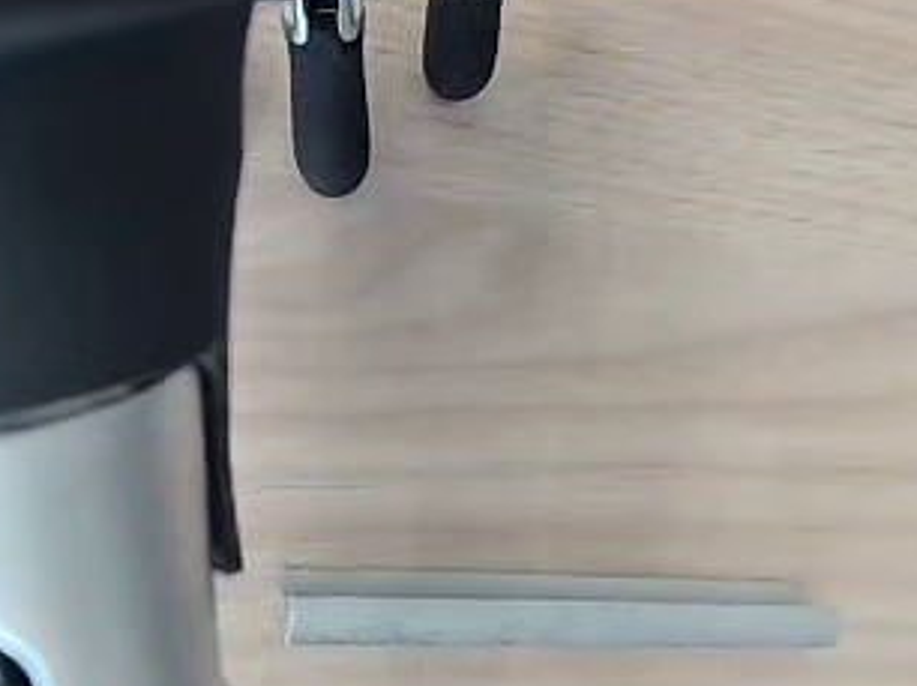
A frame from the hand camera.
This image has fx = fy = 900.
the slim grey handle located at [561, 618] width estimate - 0.6 inches
